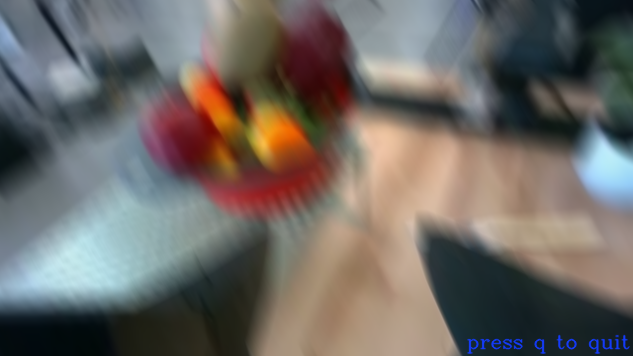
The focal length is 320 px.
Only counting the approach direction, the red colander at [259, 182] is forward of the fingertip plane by 12 cm.
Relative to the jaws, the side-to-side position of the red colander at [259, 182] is 5 cm to the left.
